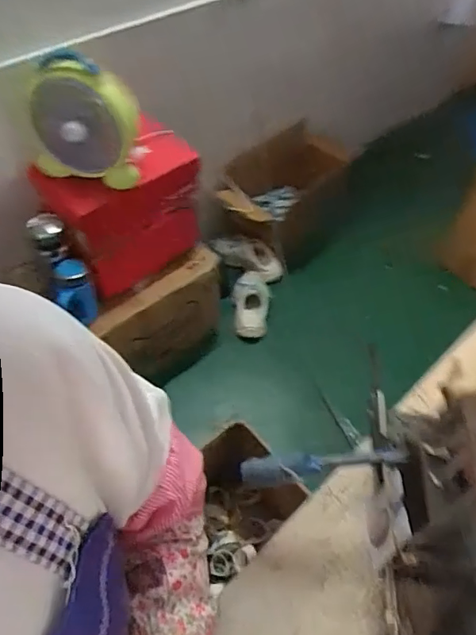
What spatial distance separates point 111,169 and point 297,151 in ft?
3.061

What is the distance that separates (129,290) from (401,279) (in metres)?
0.818

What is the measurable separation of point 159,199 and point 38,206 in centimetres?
27.4

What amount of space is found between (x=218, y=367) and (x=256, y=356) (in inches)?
4.93

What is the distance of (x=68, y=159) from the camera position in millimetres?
1061

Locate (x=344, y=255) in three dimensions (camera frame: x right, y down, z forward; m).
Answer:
(0.343, -0.197, 1.586)

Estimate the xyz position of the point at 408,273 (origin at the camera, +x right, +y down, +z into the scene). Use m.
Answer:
(0.517, -0.134, 1.501)

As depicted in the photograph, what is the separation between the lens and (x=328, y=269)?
5.207 ft

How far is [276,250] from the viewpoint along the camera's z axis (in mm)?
1750

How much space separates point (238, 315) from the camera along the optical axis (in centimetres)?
152.9

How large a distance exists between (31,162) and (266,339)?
844mm

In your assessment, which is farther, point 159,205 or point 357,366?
point 357,366

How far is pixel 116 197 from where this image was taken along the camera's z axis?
109.4cm

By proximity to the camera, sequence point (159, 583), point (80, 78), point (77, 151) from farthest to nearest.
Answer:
point (77, 151) > point (80, 78) > point (159, 583)

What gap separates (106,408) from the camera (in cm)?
26.8

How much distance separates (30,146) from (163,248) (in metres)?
0.365

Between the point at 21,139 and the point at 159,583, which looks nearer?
the point at 159,583

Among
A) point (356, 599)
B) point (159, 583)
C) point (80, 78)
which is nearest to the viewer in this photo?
point (159, 583)

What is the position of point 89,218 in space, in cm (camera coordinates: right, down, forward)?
(-33.5, -22.2, 111.2)

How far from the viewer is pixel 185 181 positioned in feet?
3.646

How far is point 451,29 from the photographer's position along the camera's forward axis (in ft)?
6.260

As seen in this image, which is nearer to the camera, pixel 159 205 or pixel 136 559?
pixel 136 559

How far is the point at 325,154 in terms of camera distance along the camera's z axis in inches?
72.17
